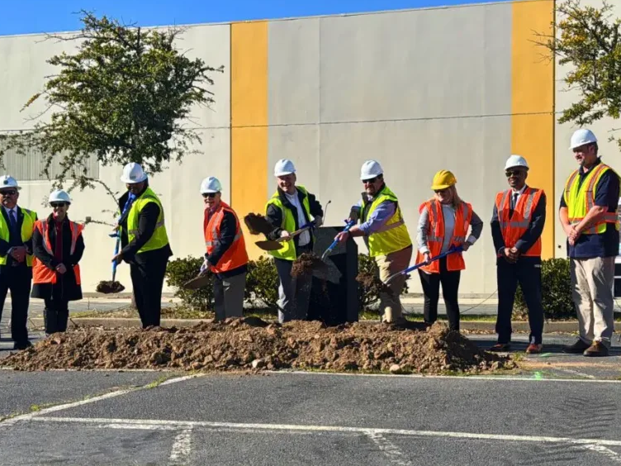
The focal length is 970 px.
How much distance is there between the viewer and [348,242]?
10.8 m

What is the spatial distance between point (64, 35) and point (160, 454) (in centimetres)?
2094

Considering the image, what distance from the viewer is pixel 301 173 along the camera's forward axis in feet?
78.4

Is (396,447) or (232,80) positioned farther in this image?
(232,80)

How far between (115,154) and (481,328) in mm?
7004

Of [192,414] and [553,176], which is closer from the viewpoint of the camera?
[192,414]

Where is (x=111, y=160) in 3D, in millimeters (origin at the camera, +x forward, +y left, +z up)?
(17416, 3563, 1290)

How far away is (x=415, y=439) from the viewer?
222 inches

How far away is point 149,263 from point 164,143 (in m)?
6.74

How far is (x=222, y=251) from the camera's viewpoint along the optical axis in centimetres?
1094

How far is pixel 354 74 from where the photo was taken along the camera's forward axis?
23.5 metres

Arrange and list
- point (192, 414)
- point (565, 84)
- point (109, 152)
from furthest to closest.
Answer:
point (565, 84) → point (109, 152) → point (192, 414)

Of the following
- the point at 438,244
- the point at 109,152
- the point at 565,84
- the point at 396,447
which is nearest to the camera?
the point at 396,447

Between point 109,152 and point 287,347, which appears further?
point 109,152

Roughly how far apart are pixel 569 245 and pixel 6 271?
245 inches

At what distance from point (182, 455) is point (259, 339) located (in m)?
3.85

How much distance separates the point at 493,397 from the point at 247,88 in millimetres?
18128

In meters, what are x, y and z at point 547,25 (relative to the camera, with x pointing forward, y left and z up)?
(22.12, -5.41, 4.73)

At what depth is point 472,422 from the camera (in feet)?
20.1

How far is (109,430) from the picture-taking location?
5.90 metres

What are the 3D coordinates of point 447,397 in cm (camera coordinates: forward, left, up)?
(710, -101, -121)

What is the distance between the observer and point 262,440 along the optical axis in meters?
5.60

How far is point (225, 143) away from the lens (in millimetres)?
24389
